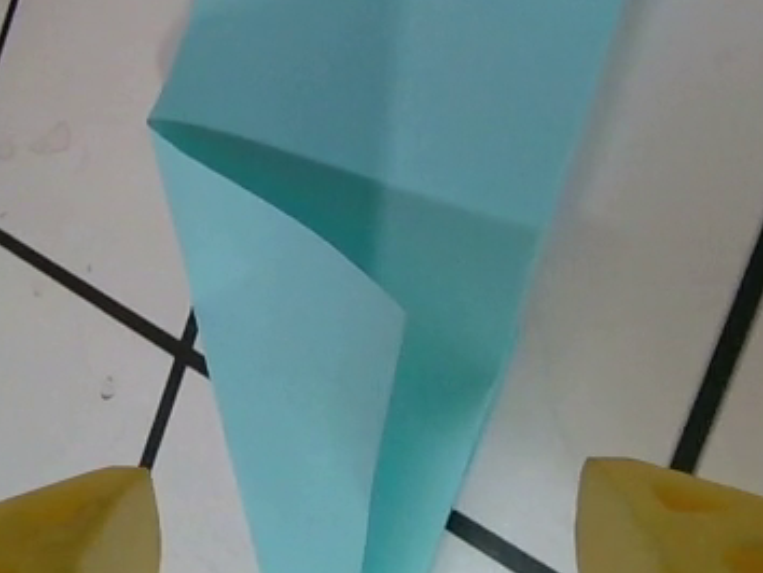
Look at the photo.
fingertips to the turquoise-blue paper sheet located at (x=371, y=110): 8.8 cm
